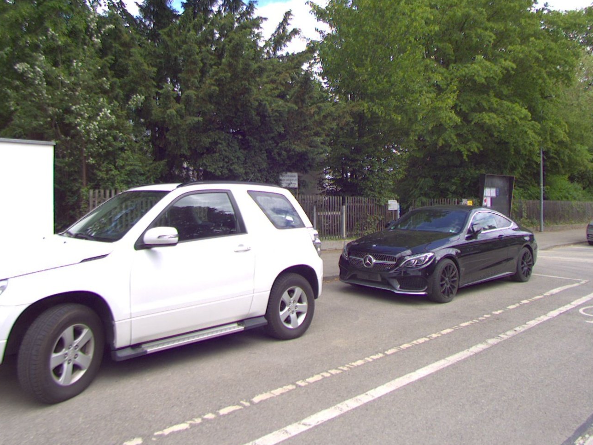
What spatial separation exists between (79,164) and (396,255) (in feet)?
21.5

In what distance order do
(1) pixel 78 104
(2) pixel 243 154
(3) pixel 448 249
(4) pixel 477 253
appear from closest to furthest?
1. (3) pixel 448 249
2. (4) pixel 477 253
3. (1) pixel 78 104
4. (2) pixel 243 154

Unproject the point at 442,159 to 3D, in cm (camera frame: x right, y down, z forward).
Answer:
(578, -244, 1875)

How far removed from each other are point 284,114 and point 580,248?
11.1 meters

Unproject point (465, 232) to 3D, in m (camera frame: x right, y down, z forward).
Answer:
(2.70, 0.15, 7.62)

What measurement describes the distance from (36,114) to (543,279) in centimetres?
1041

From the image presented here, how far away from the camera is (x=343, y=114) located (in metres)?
12.1

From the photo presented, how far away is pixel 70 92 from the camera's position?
29.6 ft

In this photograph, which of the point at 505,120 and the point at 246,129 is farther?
the point at 505,120

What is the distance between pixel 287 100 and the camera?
1103 cm

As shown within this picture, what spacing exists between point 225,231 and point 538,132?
19.6 m

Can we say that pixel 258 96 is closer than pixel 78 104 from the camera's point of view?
No

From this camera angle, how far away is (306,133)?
11489 millimetres

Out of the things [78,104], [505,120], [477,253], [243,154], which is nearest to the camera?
[477,253]

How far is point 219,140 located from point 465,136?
11470 mm

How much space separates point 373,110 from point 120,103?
7119 mm

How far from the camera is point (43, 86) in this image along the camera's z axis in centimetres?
935

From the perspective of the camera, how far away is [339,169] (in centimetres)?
1500

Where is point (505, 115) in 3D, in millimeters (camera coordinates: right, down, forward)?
(7615, -3791, 17264)

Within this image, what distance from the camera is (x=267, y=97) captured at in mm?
9947

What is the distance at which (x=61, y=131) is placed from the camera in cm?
995

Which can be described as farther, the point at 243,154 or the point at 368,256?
the point at 243,154

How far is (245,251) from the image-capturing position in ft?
15.1
